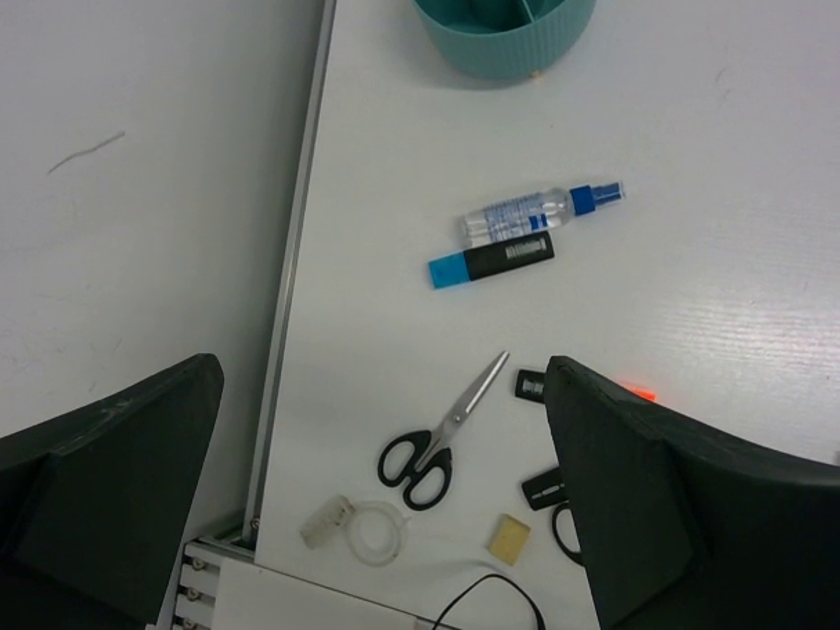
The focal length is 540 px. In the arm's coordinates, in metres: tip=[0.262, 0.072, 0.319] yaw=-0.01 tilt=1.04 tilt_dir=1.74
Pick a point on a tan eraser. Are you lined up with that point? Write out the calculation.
Tan eraser: pixel (505, 546)
Where the gripper would land if it went straight down: (509, 368)
Error right in the picture ≈ -0.007 m
Error up in the picture ≈ -0.143 m
Picture right, in the arm's axes = (cos(yaw), sin(yaw)) = (cos(-0.01), sin(-0.01)) = (1.000, -0.010)
Picture up, in the arm's axes = (-sin(yaw), cos(yaw)) = (0.010, 1.000)
Move = error right × picture right + error up × picture up = -0.007 × (1.000, -0.010) + (-0.143) × (0.010, 1.000) = (-0.008, -0.143) m
Goal = tip + move = (0.262, 0.072) + (-0.008, -0.143) = (0.254, -0.071) m
Length of the move = √((-0.008)² + (-0.143)²) = 0.143 m
Lined up (within 0.02 m)? 0.143 ≥ 0.02, so no
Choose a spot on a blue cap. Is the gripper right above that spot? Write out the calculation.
Blue cap: pixel (447, 270)
Where the gripper would land if it went straight down: (509, 368)
Error right in the picture ≈ -0.048 m
Error up in the picture ≈ 0.084 m
Picture right, in the arm's axes = (cos(yaw), sin(yaw)) = (cos(-0.01), sin(-0.01)) = (1.000, -0.010)
Picture up, in the arm's axes = (-sin(yaw), cos(yaw)) = (0.010, 1.000)
Move = error right × picture right + error up × picture up = -0.048 × (1.000, -0.010) + 0.084 × (0.010, 1.000) = (-0.047, 0.084) m
Goal = tip + move = (0.262, 0.072) + (-0.047, 0.084) = (0.215, 0.156) m
Length of the move = √((-0.047)² + 0.084²) = 0.096 m
Lined up (within 0.02 m)? 0.096 ≥ 0.02, so no
